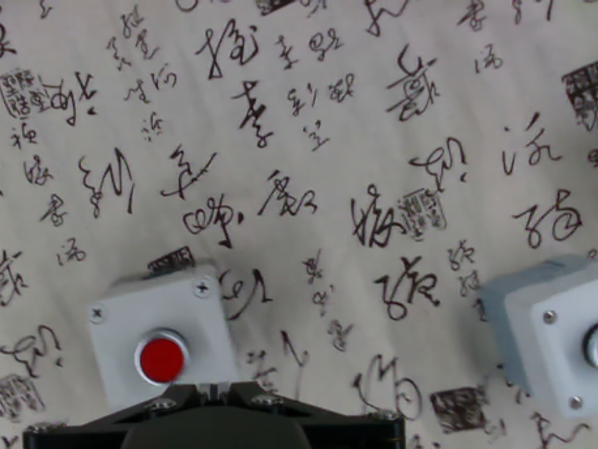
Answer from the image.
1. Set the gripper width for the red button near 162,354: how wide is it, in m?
0.023 metres
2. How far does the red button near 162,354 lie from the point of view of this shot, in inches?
12.2 inches
